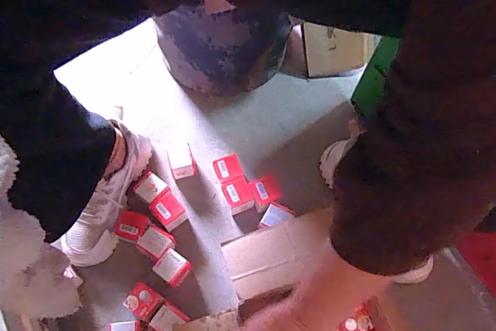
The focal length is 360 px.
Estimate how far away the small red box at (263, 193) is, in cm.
58.0
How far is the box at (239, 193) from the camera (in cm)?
58.6
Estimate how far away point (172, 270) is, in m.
0.533
